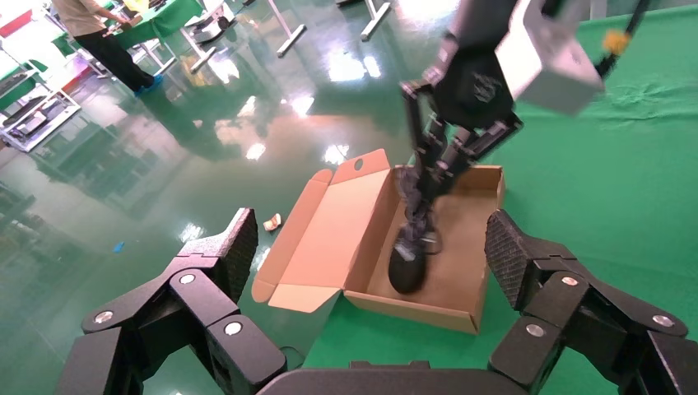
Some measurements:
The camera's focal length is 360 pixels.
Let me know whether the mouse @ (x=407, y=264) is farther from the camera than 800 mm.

No

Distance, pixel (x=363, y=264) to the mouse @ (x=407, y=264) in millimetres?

81 mm

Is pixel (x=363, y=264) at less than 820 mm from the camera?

Yes

